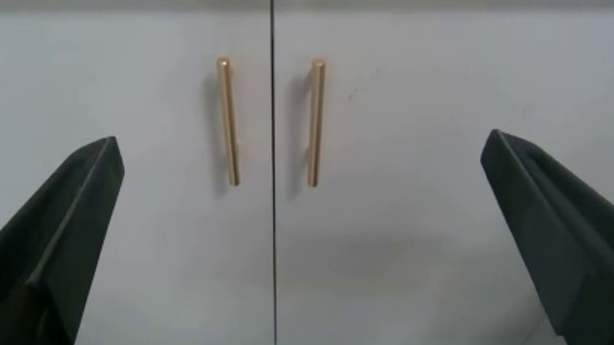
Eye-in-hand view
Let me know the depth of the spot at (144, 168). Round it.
roughly 48 cm
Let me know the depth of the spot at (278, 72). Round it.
roughly 41 cm
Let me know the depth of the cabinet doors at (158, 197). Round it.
roughly 51 cm
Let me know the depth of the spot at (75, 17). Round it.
roughly 36 cm
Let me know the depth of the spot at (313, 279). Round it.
roughly 65 cm
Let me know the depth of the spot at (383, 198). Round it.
roughly 54 cm
